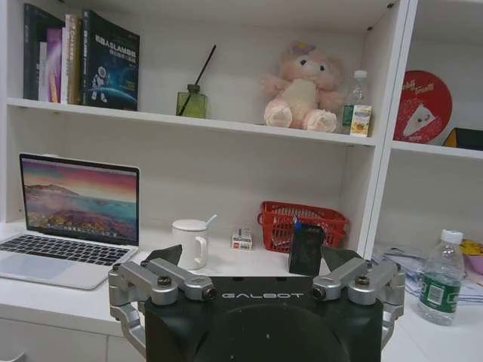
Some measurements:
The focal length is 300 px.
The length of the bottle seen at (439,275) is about 17.2 centimetres.
